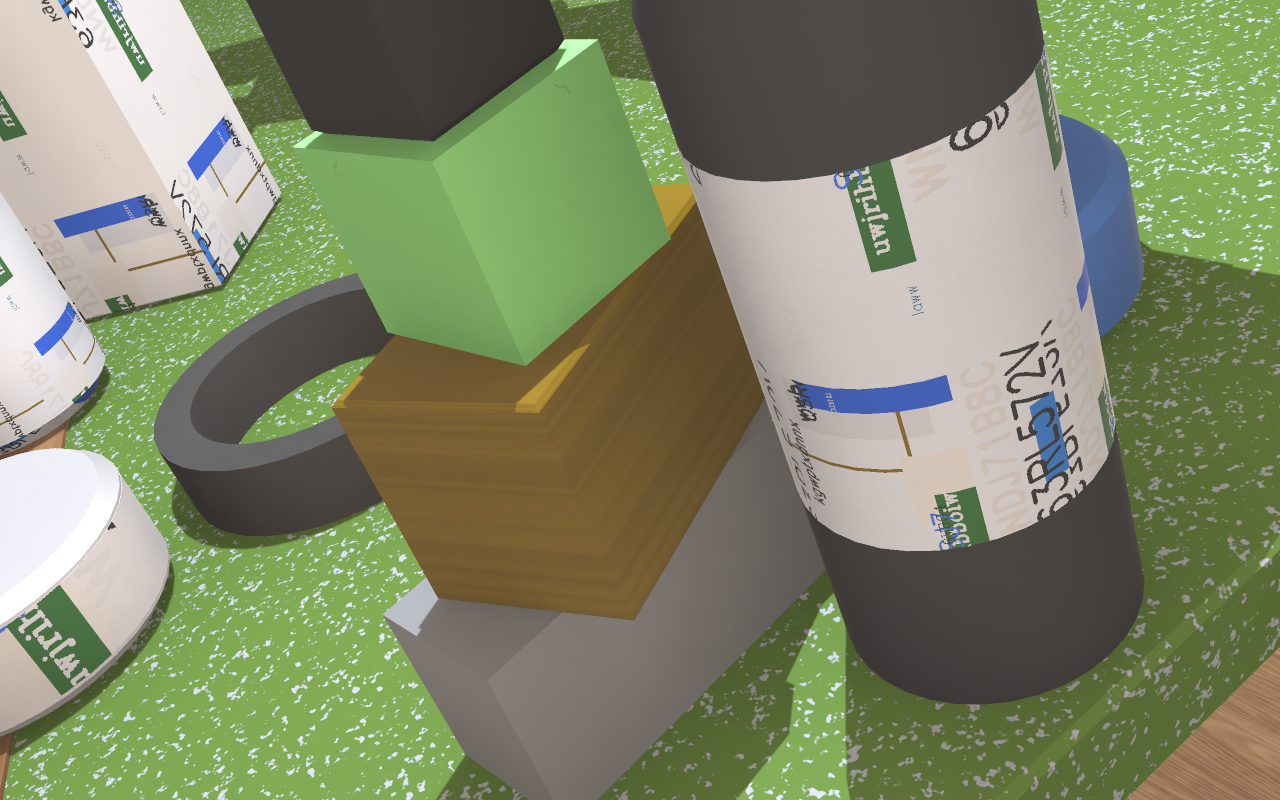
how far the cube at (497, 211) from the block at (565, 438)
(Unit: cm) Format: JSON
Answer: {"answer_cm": 3.8}
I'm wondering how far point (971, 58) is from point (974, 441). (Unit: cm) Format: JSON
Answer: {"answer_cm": 6.4}
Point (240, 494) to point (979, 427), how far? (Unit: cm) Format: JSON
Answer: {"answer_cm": 22.8}
